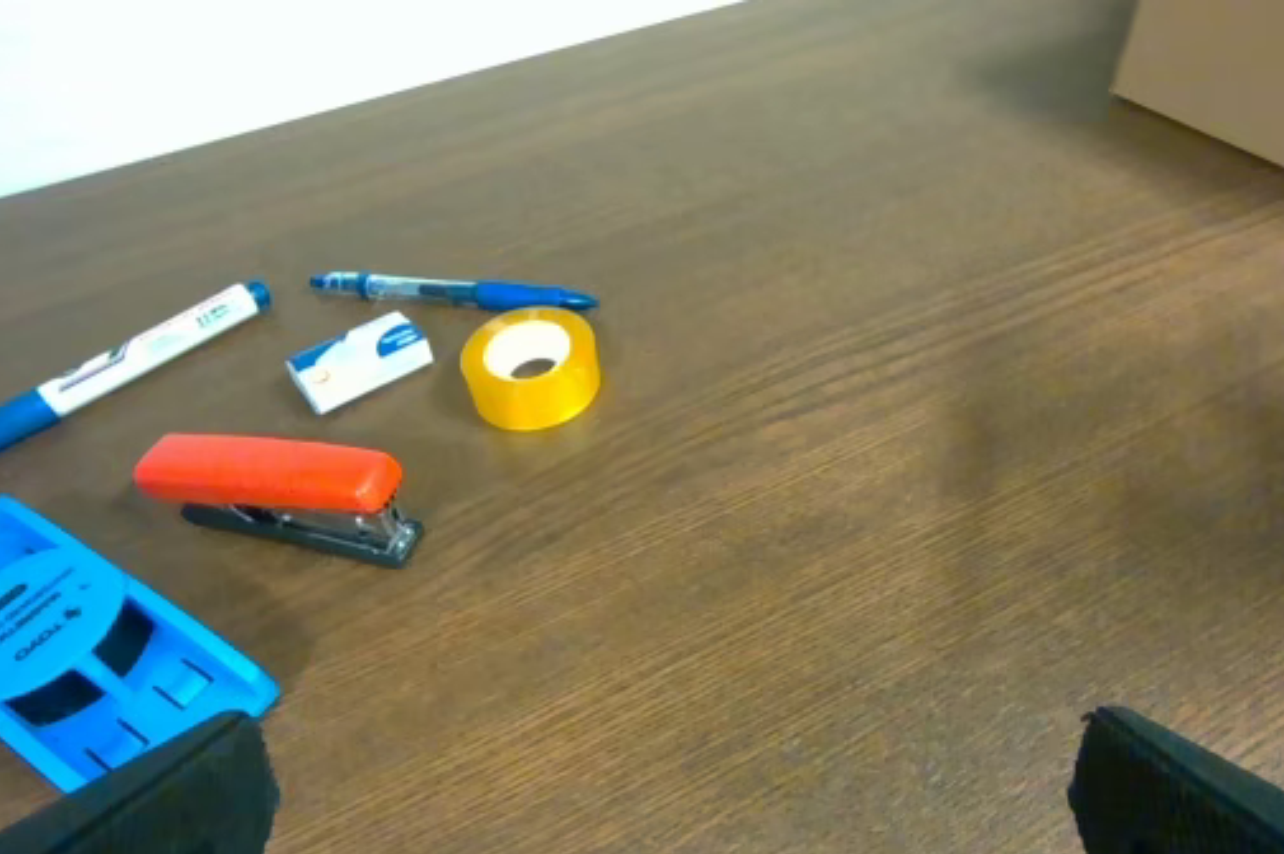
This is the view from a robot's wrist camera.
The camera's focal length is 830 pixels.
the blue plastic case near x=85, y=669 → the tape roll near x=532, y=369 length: 6.8 inches
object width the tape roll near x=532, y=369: 2.0 inches
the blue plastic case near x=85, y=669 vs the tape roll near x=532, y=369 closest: The blue plastic case
